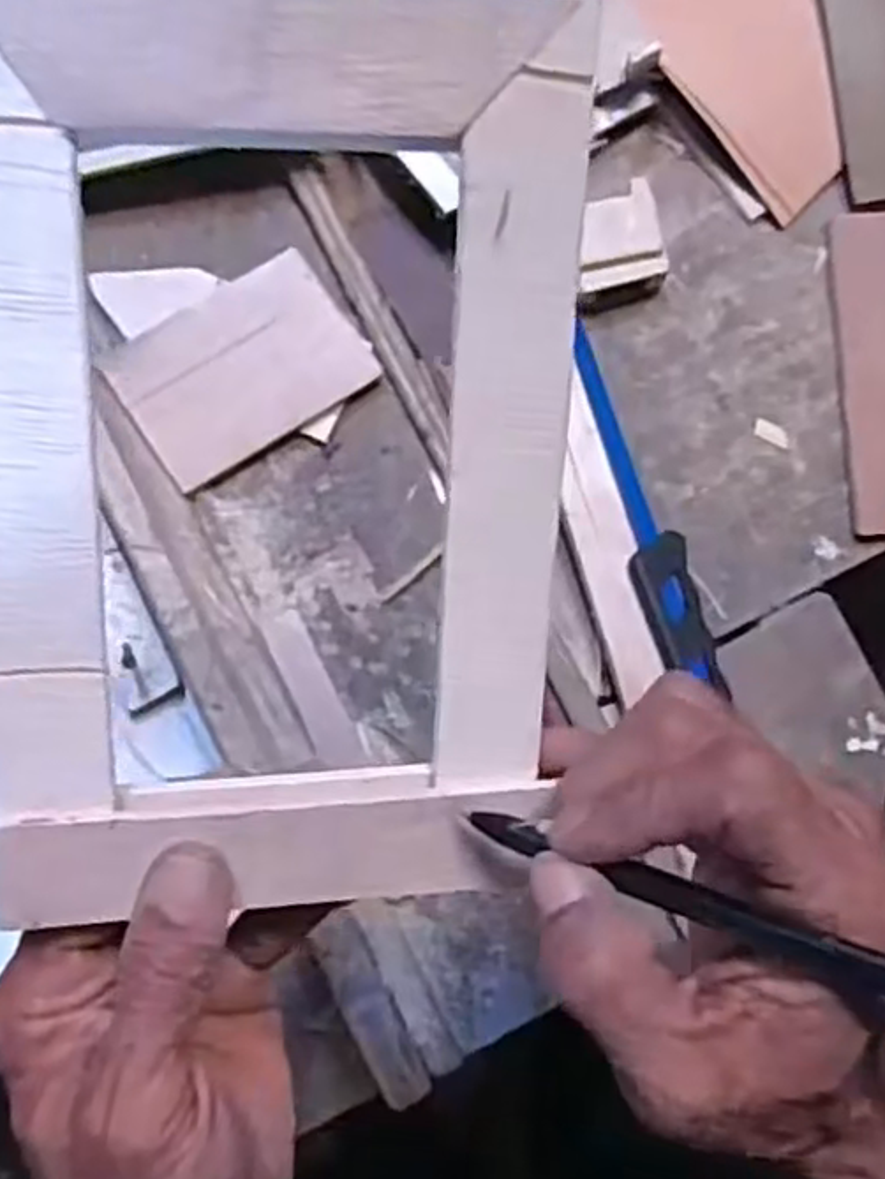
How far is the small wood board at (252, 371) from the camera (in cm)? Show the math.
Opposite edges: (117, 397), (337, 305)
Actual size ≈ 11.1 cm
Size in the image = sqrt((337 - 117)^2 + (397 - 305)^2) = 238 px
Focal length ≈ 1100 px
Depth = focal length * actual size / size in the image = 1100 * 11.1 / 238 = 51.3 cm
